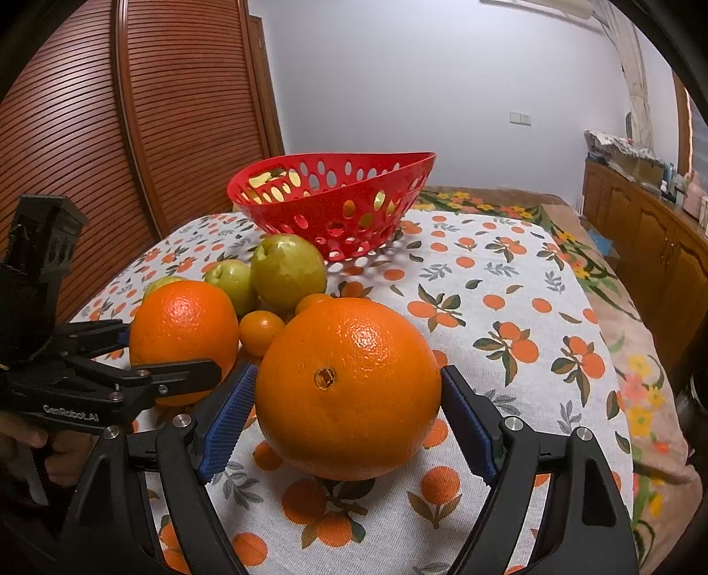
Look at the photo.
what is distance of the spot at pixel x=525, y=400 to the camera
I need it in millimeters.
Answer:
137 millimeters
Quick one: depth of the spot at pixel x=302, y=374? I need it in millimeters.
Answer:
88 millimeters
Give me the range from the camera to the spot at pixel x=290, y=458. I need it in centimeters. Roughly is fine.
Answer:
9 centimeters
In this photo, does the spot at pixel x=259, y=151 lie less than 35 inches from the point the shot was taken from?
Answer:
no
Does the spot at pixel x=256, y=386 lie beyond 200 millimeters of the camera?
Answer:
no
